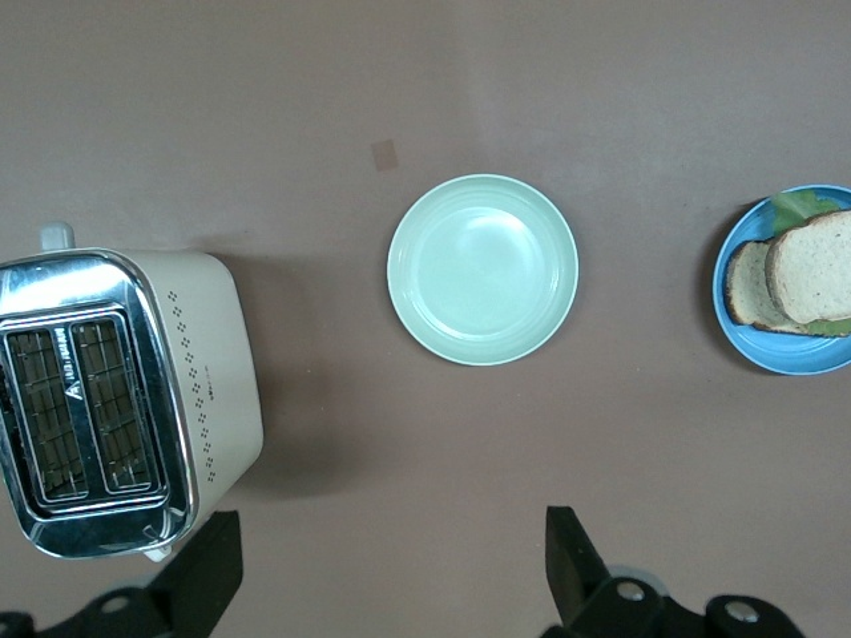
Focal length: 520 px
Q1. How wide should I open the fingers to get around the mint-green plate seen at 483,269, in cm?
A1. 19.9cm

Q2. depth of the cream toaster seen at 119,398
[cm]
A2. 42.0cm

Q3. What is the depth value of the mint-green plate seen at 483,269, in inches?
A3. 21.8in

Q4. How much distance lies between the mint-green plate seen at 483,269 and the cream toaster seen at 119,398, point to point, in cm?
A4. 36.0cm

